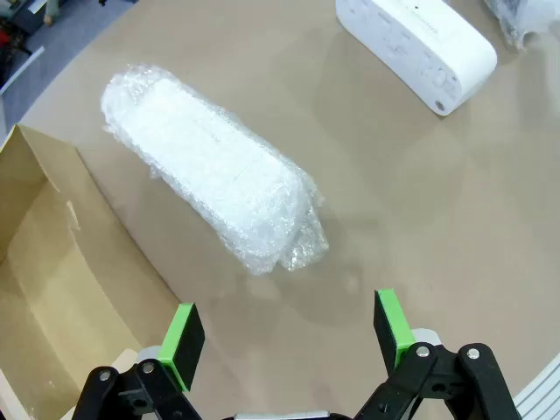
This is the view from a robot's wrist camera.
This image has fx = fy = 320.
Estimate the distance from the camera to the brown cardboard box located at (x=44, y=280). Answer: I'd estimate 28.3 centimeters.
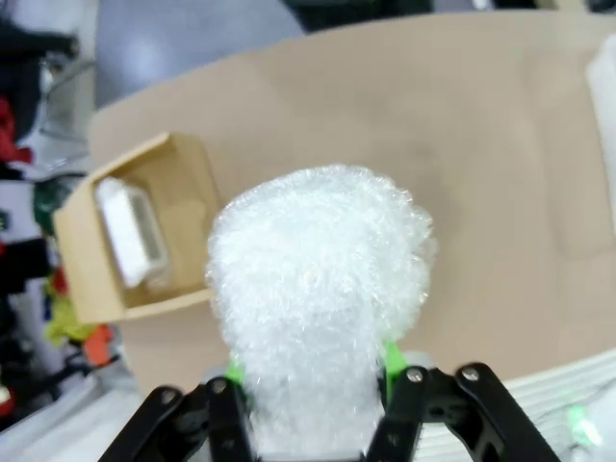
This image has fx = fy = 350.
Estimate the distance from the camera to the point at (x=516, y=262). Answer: I'd estimate 46.2 centimeters.
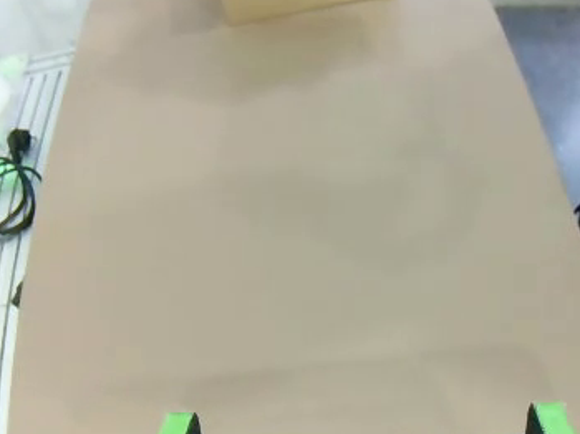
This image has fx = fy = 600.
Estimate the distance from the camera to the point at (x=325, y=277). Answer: I'd estimate 58.1 centimeters.
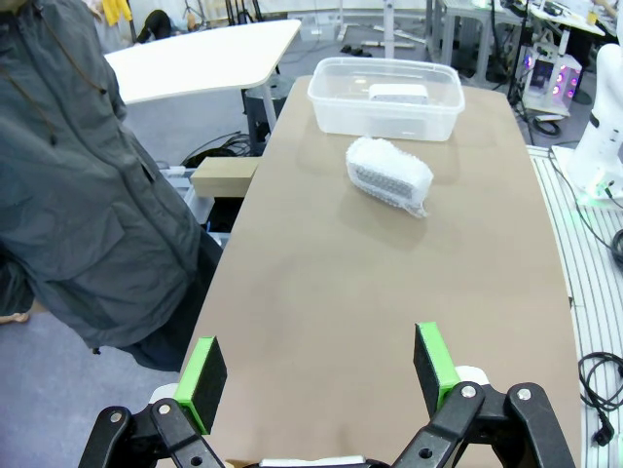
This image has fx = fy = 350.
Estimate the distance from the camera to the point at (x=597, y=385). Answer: I'd estimate 49.0 centimeters.
